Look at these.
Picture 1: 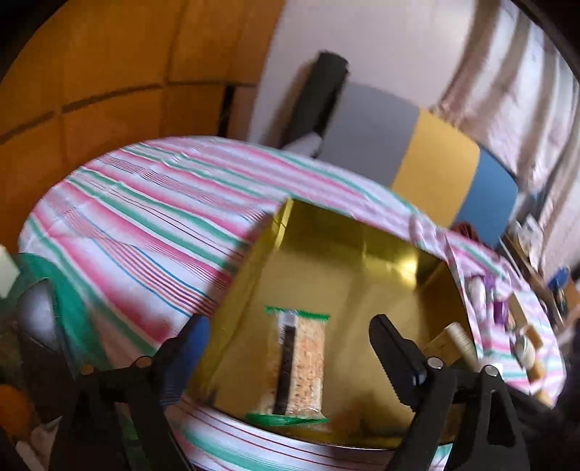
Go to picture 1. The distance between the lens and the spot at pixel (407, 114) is 761 millimeters.
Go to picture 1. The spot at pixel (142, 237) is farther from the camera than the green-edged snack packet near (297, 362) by 80 millimeters.
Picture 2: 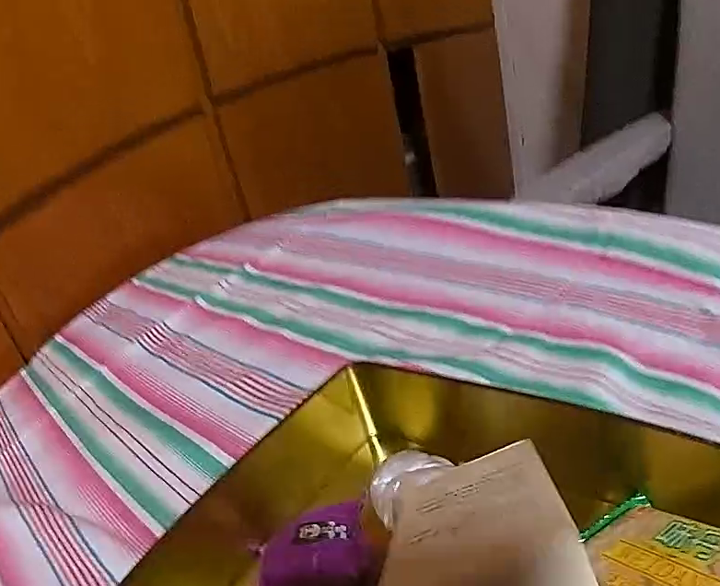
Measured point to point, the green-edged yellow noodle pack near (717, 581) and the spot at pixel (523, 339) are 224 millimeters apart.
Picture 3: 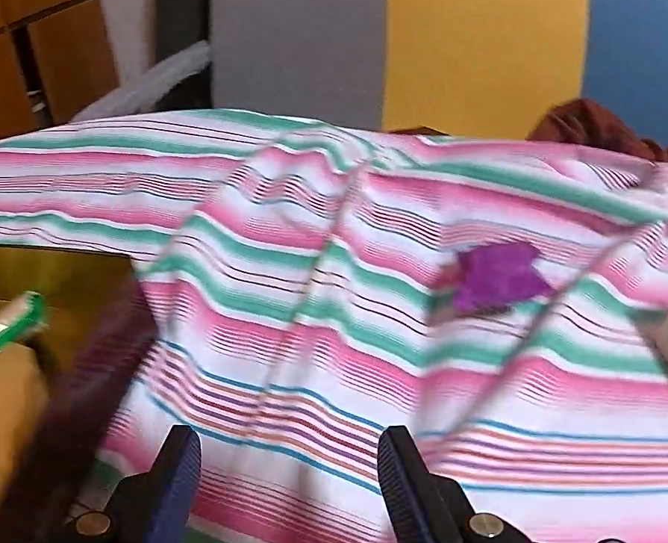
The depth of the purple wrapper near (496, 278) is 239 millimeters.
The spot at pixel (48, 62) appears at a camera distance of 934 millimeters.
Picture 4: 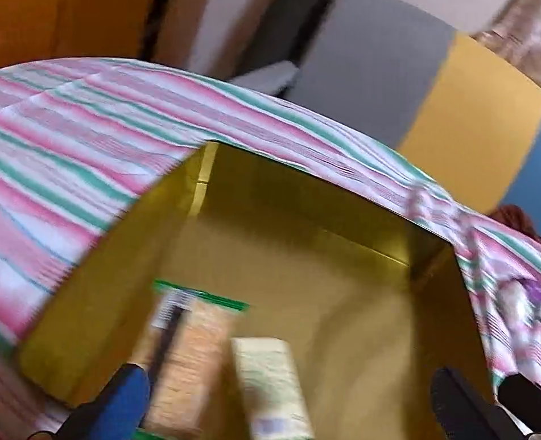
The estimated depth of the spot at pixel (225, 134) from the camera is 458 millimeters.
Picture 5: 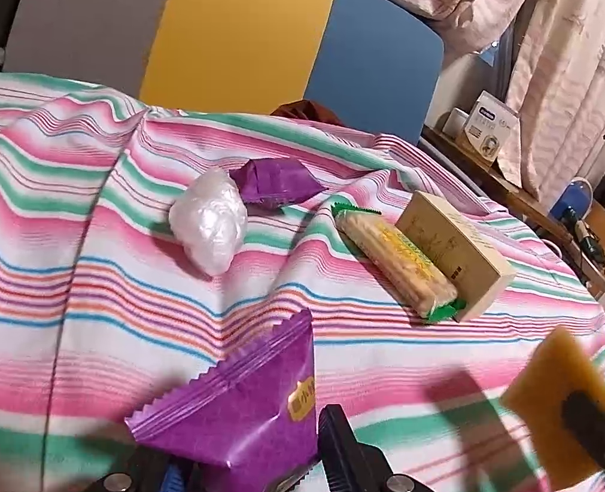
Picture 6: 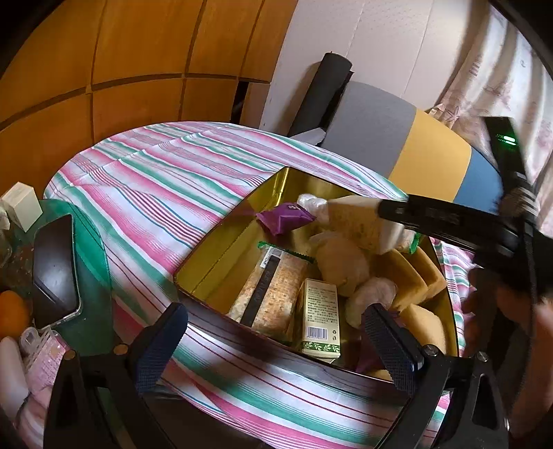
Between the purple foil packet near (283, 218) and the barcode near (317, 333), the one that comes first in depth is the barcode.
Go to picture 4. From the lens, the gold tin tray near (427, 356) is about 265 millimeters away.
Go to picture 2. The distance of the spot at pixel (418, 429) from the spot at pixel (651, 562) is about 147 millimeters.
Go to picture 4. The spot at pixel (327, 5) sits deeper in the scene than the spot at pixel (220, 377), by 781 millimeters.
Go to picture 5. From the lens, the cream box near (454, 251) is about 260 millimeters away.
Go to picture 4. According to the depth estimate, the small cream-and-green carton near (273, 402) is 158 millimeters from the camera.
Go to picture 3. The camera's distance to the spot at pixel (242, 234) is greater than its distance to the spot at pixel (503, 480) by 130 millimeters.
